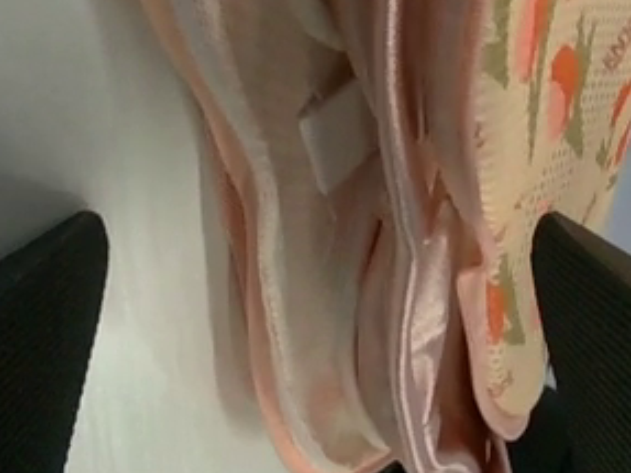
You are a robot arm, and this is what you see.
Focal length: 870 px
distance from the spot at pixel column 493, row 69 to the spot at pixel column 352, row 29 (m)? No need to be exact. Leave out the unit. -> 0.02
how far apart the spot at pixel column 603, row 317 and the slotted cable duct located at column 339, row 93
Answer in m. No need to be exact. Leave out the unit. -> Not visible.
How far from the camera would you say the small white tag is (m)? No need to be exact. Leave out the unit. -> 0.18
